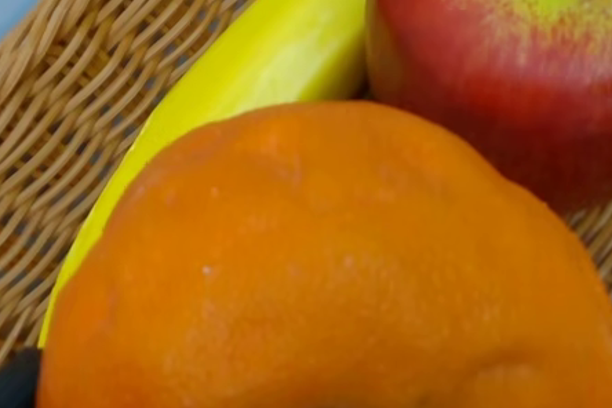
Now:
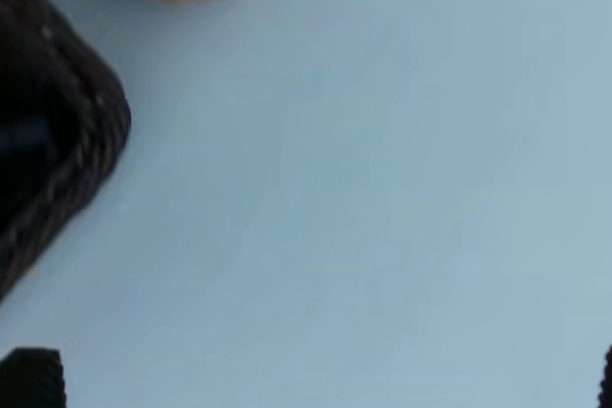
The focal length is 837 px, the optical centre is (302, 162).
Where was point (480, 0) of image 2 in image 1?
out of view
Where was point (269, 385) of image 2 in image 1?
out of view
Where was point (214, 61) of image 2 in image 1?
out of view
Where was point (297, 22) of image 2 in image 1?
out of view
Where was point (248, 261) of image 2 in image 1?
out of view
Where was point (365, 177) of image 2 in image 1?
out of view
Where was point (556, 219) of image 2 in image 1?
out of view
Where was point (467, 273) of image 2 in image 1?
out of view
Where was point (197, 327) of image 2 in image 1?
out of view
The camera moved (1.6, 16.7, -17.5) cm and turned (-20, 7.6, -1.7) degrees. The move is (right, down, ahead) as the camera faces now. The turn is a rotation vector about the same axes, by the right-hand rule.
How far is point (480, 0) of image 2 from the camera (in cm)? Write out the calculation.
Same point in image 1: out of view, so can't triangulate
Estimated depth ≈ 38.3 cm
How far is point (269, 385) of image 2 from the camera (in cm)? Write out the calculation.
Same point in image 1: out of view, so can't triangulate
Estimated depth ≈ 38.2 cm
